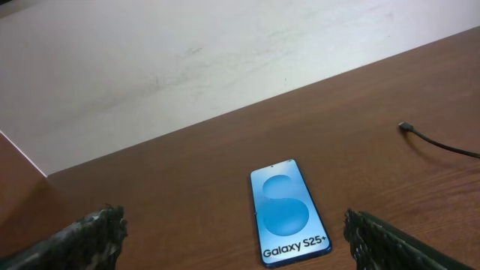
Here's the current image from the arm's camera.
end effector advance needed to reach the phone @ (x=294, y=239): 119 mm.
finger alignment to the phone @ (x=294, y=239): 60 mm to the right, then 148 mm down.
